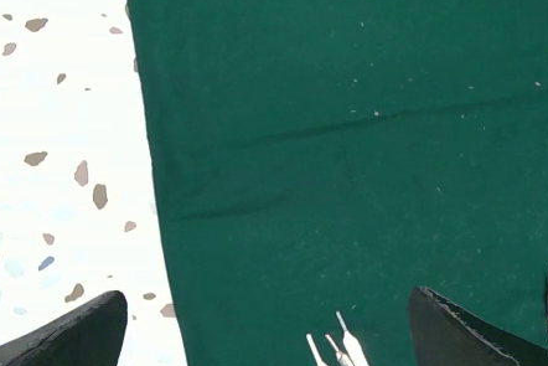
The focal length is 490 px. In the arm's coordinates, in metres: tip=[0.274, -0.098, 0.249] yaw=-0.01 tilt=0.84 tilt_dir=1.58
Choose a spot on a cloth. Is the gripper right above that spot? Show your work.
Cloth: pixel (392, 99)
Going straight down, the gripper lands at: (287, 244)
Error right in the image ≈ 0.082 m
Error up in the image ≈ 0.113 m
Image right, in the arm's axes = (cos(yaw), sin(yaw)) = (cos(-0.01), sin(-0.01)) = (1.000, -0.010)
Image up, in the arm's axes = (-sin(yaw), cos(yaw)) = (0.010, 1.000)
Move = error right · image right + error up · image up = 0.082 · (1.000, -0.010) + 0.113 · (0.010, 1.000) = (0.083, 0.112) m
Goal = tip + move = (0.274, -0.098) + (0.083, 0.112) = (0.357, 0.014) m
Length of the move = √(0.083² + 0.112²) = 0.139 m
Lined up (within 0.02 m)? 0.139 ≥ 0.02, so no
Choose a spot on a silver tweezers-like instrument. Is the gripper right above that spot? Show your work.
Silver tweezers-like instrument: pixel (353, 362)
Going straight down, the gripper lands at: (287, 244)
Error right in the image ≈ 0.053 m
Error up in the image ≈ -0.094 m
Image right, in the arm's axes = (cos(yaw), sin(yaw)) = (cos(-0.01), sin(-0.01)) = (1.000, -0.010)
Image up, in the arm's axes = (-sin(yaw), cos(yaw)) = (0.010, 1.000)
Move = error right · image right + error up · image up = 0.053 · (1.000, -0.010) + (-0.094) · (0.010, 1.000) = (0.052, -0.095) m
Goal = tip + move = (0.274, -0.098) + (0.052, -0.095) = (0.326, -0.193) m
Length of the move = √(0.052² + (-0.095)²) = 0.108 m
Lined up (within 0.02 m)? 0.108 ≥ 0.02, so no
